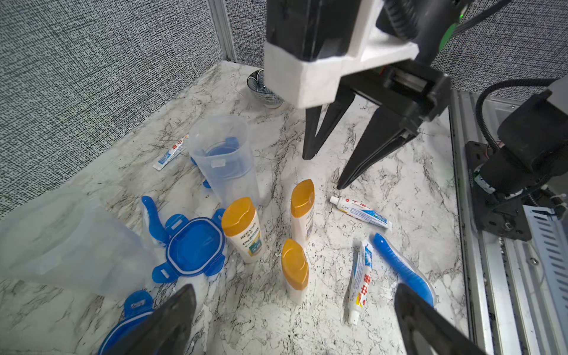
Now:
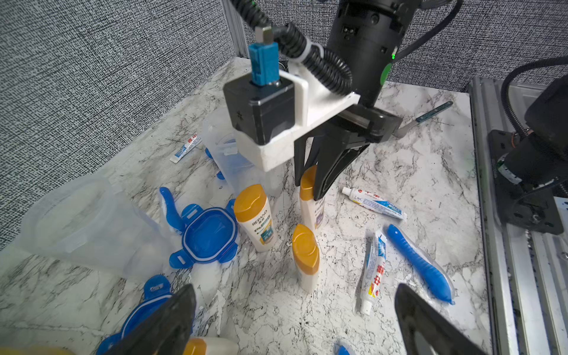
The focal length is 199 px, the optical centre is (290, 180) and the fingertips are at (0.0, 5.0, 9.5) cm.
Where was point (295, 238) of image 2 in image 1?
[285, 253]
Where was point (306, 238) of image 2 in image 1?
[296, 253]
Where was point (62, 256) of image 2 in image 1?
[31, 277]
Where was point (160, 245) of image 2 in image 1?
[142, 259]
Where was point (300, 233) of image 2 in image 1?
[289, 249]
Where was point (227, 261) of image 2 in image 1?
[213, 274]
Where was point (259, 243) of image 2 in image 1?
[246, 255]
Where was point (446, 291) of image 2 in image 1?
[428, 298]
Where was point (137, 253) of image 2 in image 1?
[116, 268]
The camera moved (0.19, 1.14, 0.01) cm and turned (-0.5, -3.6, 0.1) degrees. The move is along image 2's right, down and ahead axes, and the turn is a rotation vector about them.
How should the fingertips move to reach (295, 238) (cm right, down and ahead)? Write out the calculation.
In image 1: (285, 253)
Lens distortion: small
With the camera's turn undone = (285, 253) rotated by (0.5, 3.6, -0.1) degrees = (298, 251)
Parallax in y = 251 - 238 = 13 px
Pixels from centre = 251 - 180 = 71 px
Depth = (focal length × move down - pixels from centre × move ahead) / parallax = (199 × 1.14 - 71 × 0.01) / 13 = (226.86 - 0.71) / 13 = 226.15 / 13 = 17.4 cm
Right of the camera ≈ 0.5 cm
Down from the camera ≈ 4.7 cm
Offset = (right, down, depth) - fingertips = (0.5, 4.7, 17.4) - (0.0, 5.0, 9.5) = (0.5, -0.3, 7.9) cm
Between the fingers? no
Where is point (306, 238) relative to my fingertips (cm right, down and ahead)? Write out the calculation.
In image 1: (296, 253)
Lens distortion: small
With the camera's turn undone = (296, 253) rotated by (0.5, 3.6, -0.1) degrees = (309, 251)
Parallax in y = 251 - 238 = 13 px
Pixels from centre = 251 - 180 = 71 px
Depth = (focal length × move down - pixels from centre × move ahead) / parallax = (199 × 1.14 - 71 × 0.01) / 13 = (226.86 - 0.71) / 13 = 226.15 / 13 = 17.4 cm
Right of the camera ≈ 1.5 cm
Down from the camera ≈ 4.7 cm
Offset = (right, down, depth) - fingertips = (1.5, 4.7, 17.4) - (0.0, 5.0, 9.5) = (1.5, -0.3, 7.9) cm
Between the fingers? no
